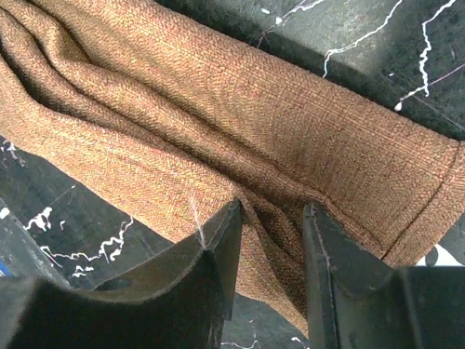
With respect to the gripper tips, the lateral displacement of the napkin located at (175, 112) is 0.034 metres to the left.
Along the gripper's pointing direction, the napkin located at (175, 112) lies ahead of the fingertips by 0.027 metres.
